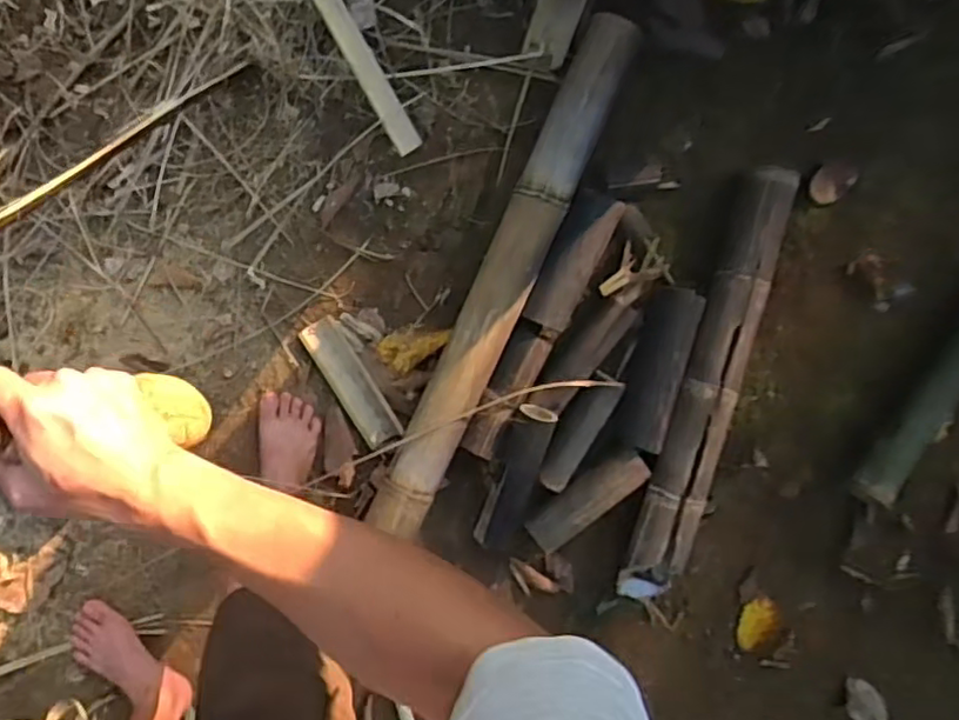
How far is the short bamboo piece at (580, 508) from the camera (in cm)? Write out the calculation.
Endpoints: (533, 540), (642, 457)
Actual span ≈ 23.8 cm
Span in the image = √((642 − 533)² + (540 − 457)²) = 137 px
Focal length ≈ 730 px
Depth = focal length × actual span ÷ span in the image = 730 × 23.8 ÷ 137 = 126.8 cm
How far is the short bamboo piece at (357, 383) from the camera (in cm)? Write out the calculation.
Endpoints: (315, 322), (390, 440)
Actual span ≈ 23.3 cm
Span in the image = √((390 − 315)² + (440 − 322)²) = 140 px
Depth = focal length × actual span ÷ span in the image = 730 × 23.3 ÷ 140 = 121.5 cm
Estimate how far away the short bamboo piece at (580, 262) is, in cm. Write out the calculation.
Endpoints: (610, 197), (543, 331)
Actual span ≈ 24.9 cm
Span in the image = √((610 − 543)² + (331 − 197)²) = 150 px
Depth = focal length × actual span ÷ span in the image = 730 × 24.9 ÷ 150 = 121.2 cm
